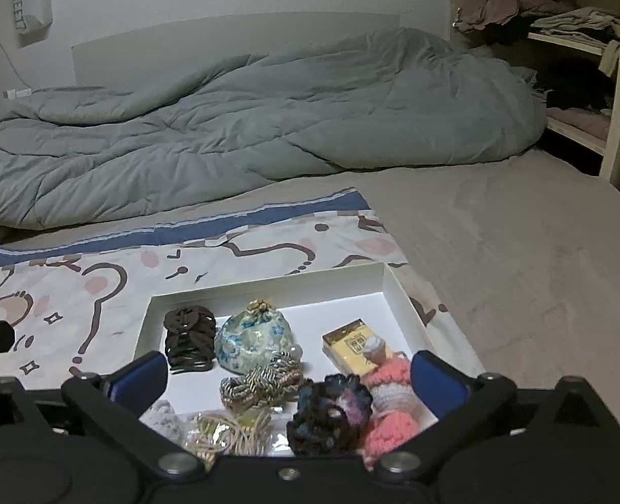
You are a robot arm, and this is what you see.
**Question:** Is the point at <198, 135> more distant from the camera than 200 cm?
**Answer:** no

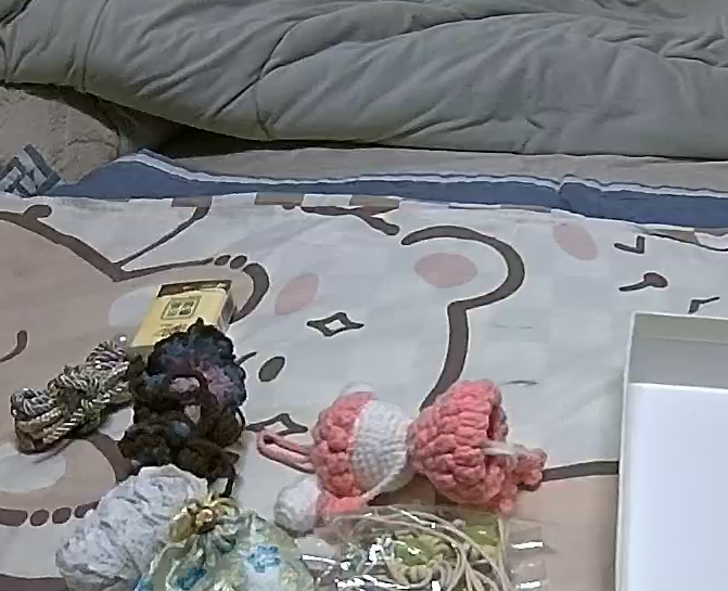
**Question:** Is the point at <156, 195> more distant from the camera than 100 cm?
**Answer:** no

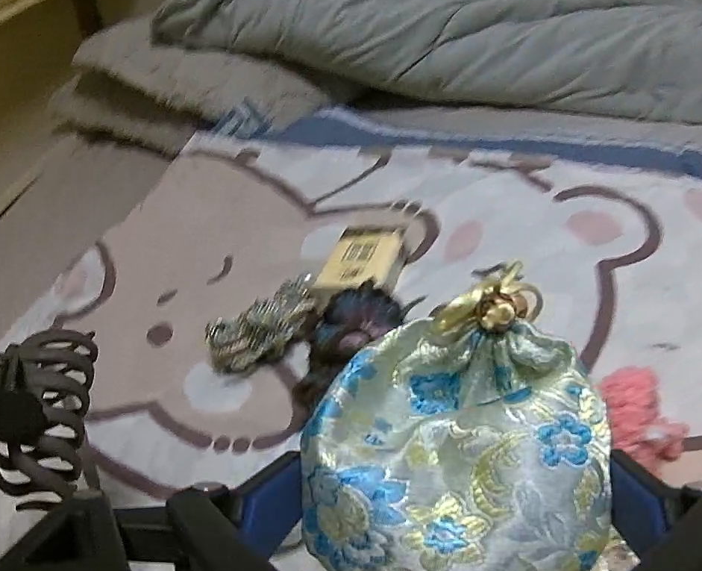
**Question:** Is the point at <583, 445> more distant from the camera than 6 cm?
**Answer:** yes

